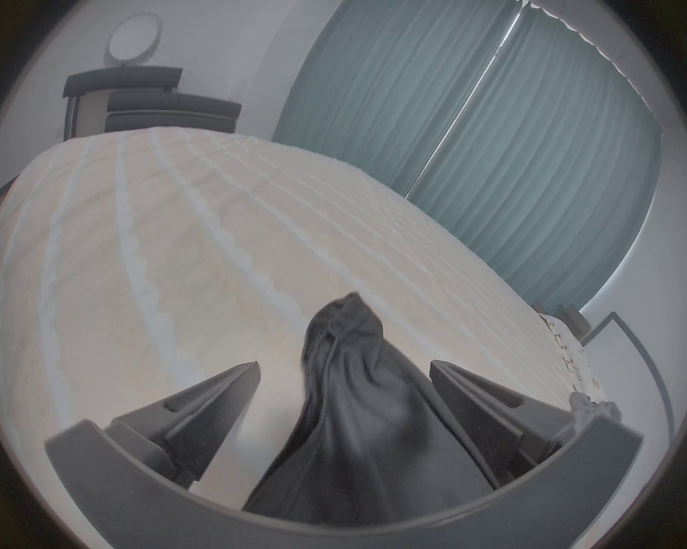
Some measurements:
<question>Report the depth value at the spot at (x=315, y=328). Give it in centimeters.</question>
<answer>It's roughly 12.2cm from the lens.</answer>
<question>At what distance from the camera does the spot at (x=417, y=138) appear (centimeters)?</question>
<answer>Roughly 111.3cm from the viewpoint.</answer>
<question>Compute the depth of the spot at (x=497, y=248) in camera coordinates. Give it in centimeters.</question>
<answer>I'd estimate 108.5cm.</answer>
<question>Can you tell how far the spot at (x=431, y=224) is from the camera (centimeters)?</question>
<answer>76.6cm, roughly.</answer>
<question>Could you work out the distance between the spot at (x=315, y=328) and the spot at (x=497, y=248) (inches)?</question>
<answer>59.0in or so.</answer>
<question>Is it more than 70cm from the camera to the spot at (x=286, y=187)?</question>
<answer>no</answer>
